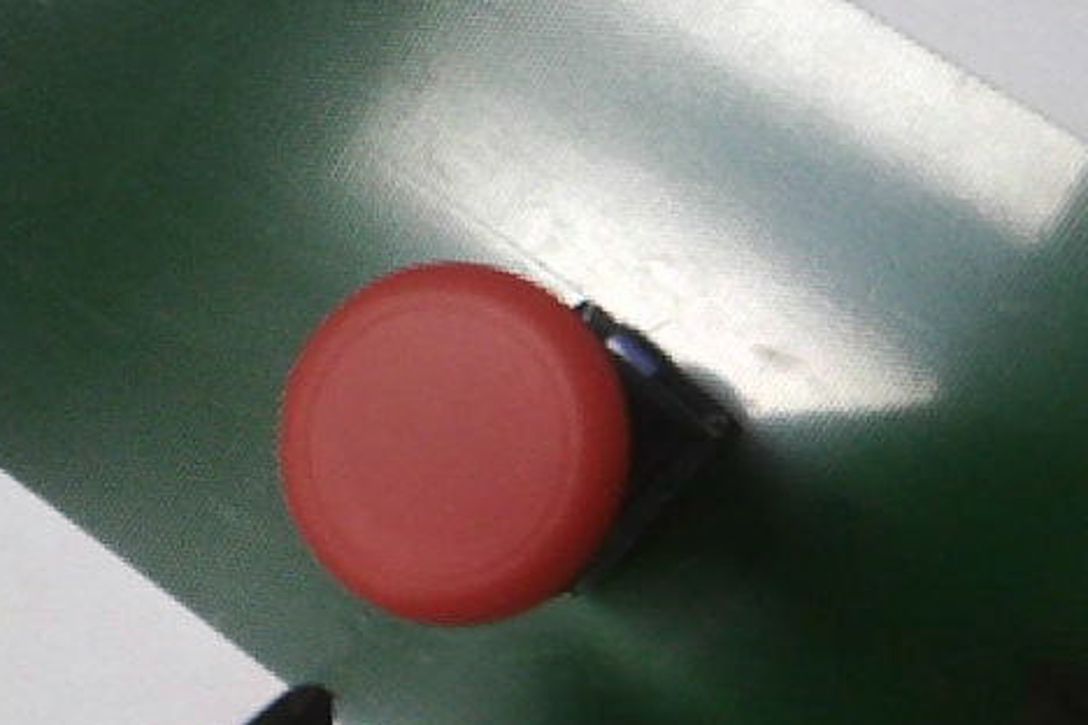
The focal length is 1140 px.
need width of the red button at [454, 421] 1.2 inches
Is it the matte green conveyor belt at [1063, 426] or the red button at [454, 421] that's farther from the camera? The matte green conveyor belt
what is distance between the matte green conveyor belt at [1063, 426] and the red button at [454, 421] 4.4 inches
